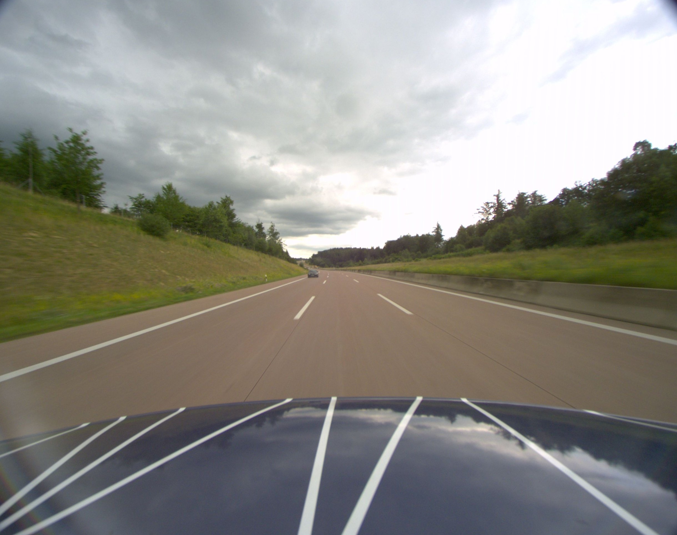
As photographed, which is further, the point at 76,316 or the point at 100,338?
the point at 76,316

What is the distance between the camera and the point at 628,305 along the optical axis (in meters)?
6.19

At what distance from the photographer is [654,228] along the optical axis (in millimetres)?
32168

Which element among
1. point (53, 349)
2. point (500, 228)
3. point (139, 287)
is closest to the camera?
point (53, 349)

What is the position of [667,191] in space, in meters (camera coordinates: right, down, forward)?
(42.13, -9.72, 33.28)

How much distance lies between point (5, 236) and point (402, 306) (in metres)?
21.8

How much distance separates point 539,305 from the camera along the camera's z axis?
868 centimetres

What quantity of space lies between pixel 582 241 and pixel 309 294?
188ft

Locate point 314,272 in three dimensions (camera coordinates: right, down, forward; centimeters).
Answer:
(-417, 83, 4314)

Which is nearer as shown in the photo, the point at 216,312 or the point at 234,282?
the point at 216,312

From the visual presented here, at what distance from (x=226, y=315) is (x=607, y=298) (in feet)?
38.0

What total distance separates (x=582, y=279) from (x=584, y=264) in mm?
2547

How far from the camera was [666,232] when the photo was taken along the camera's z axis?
31170mm

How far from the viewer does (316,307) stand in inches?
413

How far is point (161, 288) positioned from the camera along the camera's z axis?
17.8 meters

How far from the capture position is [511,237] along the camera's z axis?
72.0m

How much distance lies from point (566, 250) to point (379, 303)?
4649 cm

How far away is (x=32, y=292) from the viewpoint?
36.1 ft

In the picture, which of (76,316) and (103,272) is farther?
(103,272)

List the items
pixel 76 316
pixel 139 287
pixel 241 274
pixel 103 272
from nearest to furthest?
pixel 76 316, pixel 139 287, pixel 103 272, pixel 241 274

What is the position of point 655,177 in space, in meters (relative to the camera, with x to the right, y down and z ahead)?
(43.09, -12.24, 35.32)

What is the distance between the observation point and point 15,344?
20.3ft

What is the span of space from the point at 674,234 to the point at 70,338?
53.2 m
